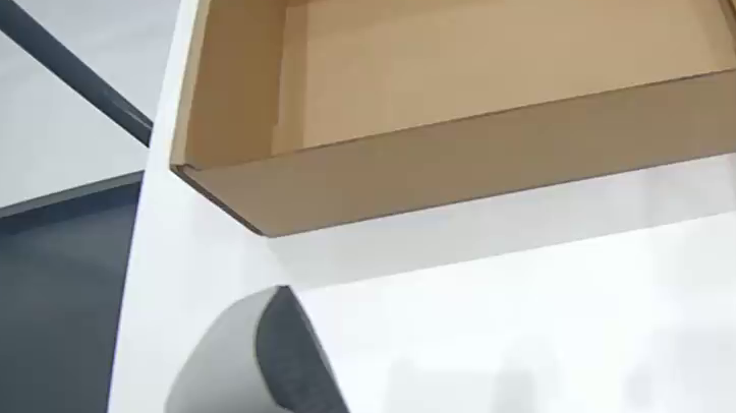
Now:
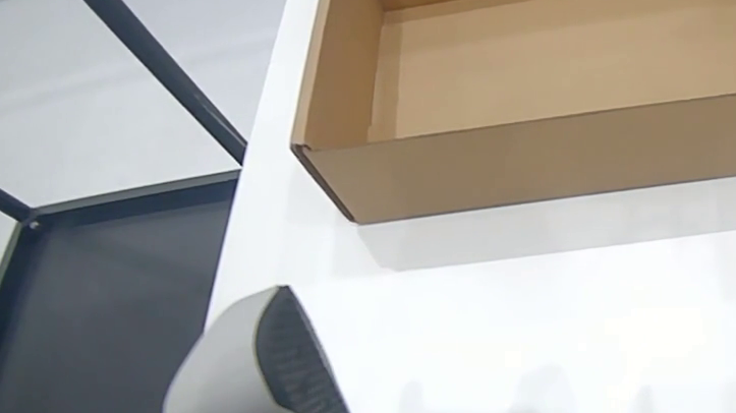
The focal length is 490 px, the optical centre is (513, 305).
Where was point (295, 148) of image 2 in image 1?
[176, 168]
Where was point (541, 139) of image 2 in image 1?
[446, 142]
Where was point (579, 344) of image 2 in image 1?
[504, 357]
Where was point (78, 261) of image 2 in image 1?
[8, 274]
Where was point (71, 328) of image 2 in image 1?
[7, 346]
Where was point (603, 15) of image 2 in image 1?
out of view
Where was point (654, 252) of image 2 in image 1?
[580, 253]
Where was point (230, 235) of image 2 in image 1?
[136, 255]
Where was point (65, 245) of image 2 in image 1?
out of view
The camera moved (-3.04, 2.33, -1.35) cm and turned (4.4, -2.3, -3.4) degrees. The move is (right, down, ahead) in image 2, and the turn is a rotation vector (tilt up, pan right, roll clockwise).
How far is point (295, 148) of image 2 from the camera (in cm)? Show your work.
Match in image 1: (176, 168)
Lens distortion: too large to triangulate
Depth by eye ≈ 23.1 cm
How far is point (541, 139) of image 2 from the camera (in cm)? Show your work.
Match in image 1: (446, 142)
Lens distortion: small
With the camera's turn undone = (446, 142) rotated by (-4.4, 2.3, 3.4) degrees = (476, 180)
Parallax in x = 476 - 541 = -65 px
Pixels from centre = 476 - 513 = -37 px
Depth = (focal length · move right - pixels from centre · move ahead) / parallax = (490 · (-3.04) - (-37) · (-1.35)) / (-65) = (-1489.6 - 49.95) / (-65) = -1539.55 / (-65) = 23.7 cm
